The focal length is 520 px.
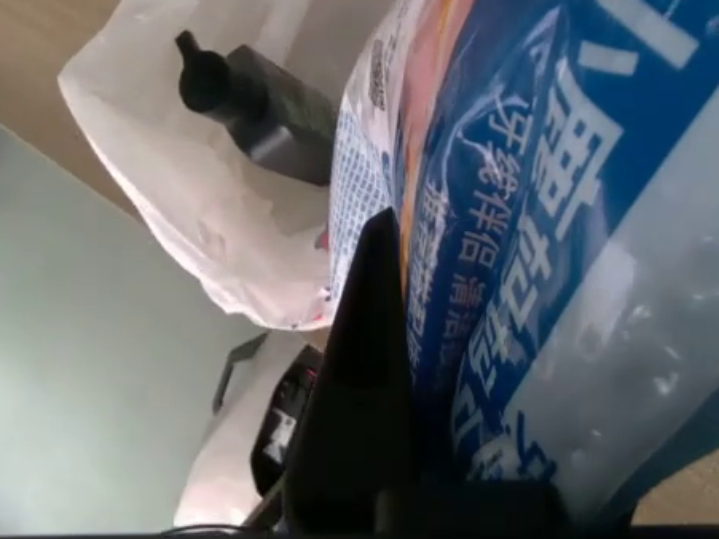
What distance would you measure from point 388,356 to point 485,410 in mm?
20

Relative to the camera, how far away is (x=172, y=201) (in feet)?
1.082

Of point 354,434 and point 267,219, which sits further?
point 267,219

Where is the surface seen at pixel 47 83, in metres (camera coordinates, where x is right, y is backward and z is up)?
(-0.288, -0.485, 0.172)

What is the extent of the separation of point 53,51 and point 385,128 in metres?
0.506

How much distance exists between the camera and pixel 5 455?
143.8cm

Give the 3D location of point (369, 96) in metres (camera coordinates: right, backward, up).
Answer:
(0.002, -0.117, 0.039)

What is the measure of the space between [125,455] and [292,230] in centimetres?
121.1

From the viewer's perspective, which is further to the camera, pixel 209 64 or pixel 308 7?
pixel 308 7

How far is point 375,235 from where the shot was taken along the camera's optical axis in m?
0.102

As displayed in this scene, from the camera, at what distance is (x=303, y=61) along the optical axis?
361 millimetres

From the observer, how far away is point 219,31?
0.358 metres

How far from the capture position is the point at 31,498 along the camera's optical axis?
139.1 centimetres

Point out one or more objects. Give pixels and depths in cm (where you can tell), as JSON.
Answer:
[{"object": "pouch", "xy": [633, 249]}, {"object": "bag", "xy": [187, 200], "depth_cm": 34.2}]

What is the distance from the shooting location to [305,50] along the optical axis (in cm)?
36.0

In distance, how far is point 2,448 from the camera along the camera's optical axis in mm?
1449

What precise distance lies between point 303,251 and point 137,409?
1.203m

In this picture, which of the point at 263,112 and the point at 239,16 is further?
the point at 239,16
